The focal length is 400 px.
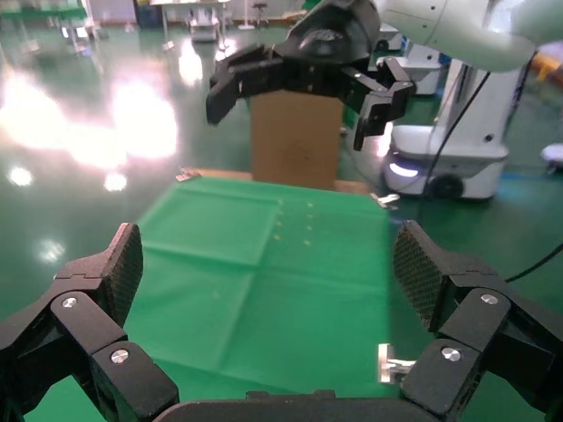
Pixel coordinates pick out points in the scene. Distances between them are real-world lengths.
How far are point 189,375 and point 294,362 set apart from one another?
0.573 ft

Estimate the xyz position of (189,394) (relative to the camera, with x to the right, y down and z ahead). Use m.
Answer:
(-0.143, 0.284, 0.594)

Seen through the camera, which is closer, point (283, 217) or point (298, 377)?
point (298, 377)

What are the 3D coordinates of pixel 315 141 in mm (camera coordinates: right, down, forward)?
(153, -327, 1888)

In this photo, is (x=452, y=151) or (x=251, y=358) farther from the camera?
(x=452, y=151)

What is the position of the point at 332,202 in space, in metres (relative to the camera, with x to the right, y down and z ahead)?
(0.136, -0.023, 1.103)

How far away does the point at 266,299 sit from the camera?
778 millimetres

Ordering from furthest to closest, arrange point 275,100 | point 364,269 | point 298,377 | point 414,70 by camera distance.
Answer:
point 414,70
point 275,100
point 364,269
point 298,377

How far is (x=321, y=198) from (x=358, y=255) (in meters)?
0.252

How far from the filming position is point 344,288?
82.5cm

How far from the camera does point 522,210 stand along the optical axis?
2412 mm

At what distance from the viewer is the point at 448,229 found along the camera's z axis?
2178mm

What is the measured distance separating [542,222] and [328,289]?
2.015 metres

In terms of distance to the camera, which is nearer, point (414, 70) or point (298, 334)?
point (298, 334)

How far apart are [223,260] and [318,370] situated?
1.065 ft

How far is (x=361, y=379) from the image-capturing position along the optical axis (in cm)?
64.6

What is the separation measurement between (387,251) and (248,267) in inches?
12.85

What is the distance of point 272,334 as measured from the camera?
2.315ft

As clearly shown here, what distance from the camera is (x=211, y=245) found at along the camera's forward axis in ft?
2.992

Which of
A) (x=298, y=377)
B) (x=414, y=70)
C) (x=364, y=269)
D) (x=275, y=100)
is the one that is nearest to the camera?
(x=298, y=377)

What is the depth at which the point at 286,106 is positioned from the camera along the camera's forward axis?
5.919 ft

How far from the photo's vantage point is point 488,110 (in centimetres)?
215.2

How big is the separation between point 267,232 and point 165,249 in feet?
0.813
